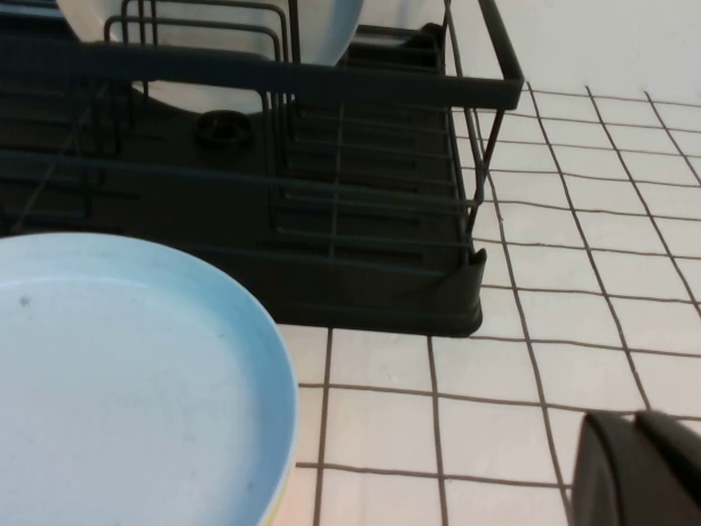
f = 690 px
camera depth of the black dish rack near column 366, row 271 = 33.1 centimetres
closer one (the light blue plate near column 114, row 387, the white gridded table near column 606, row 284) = the light blue plate
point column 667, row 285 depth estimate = 38.4 centimetres
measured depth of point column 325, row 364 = 31.4 centimetres
